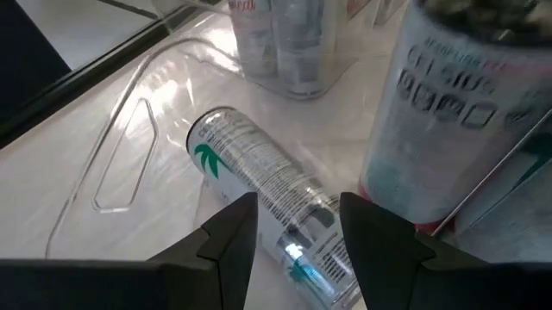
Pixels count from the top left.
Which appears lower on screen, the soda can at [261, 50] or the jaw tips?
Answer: The jaw tips are lower in the picture.
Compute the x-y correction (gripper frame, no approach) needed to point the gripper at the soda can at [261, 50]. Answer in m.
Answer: Move 0.028 m left and 0.062 m up.
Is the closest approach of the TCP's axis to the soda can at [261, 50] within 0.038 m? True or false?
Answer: false
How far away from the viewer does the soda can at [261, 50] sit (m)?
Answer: Close to 0.291 m.
